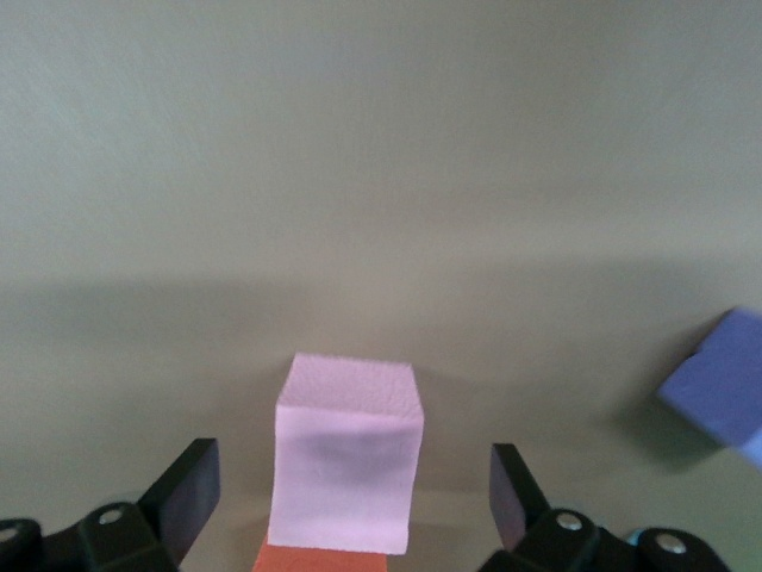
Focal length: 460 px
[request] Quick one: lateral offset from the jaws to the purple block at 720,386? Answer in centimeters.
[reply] 16.1 right
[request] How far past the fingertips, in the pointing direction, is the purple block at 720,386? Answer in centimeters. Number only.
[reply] 4.2
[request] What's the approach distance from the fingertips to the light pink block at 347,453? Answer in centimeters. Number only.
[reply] 0.9
